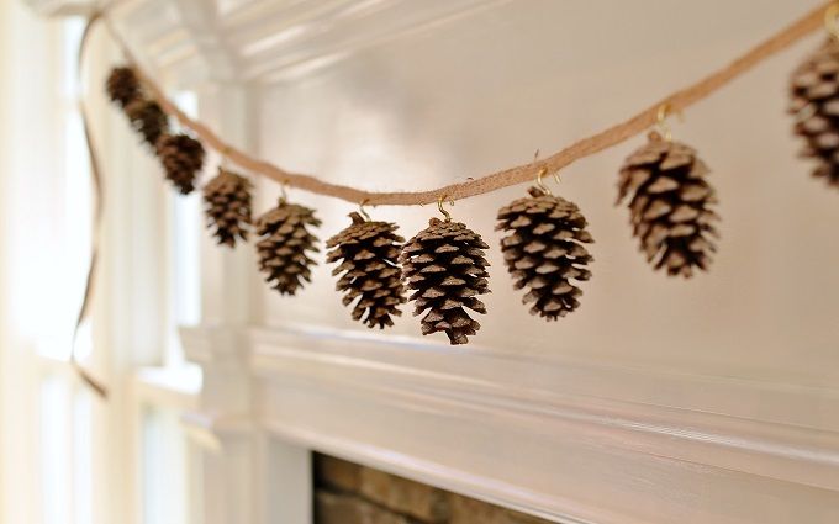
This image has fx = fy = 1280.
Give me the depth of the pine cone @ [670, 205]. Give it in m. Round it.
0.64m.
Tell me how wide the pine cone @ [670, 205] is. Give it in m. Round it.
It measures about 0.04m.
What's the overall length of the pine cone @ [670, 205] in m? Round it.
It's about 0.07m long.
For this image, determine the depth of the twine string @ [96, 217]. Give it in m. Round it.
Roughly 1.23m.
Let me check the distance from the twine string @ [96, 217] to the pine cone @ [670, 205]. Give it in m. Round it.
0.73m
